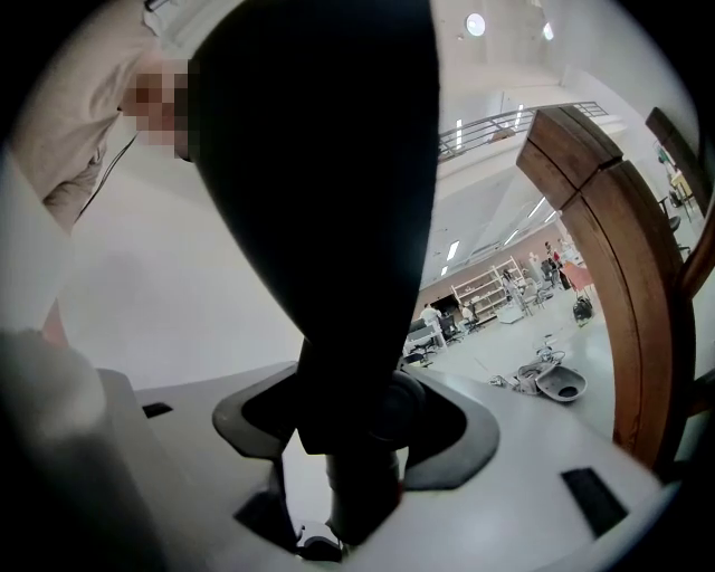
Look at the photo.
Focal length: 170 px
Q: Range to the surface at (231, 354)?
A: 2.2 feet
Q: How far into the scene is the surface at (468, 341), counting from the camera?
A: 14.6 feet
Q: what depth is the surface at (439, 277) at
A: 20.7 feet
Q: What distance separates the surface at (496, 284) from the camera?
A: 17.8 feet
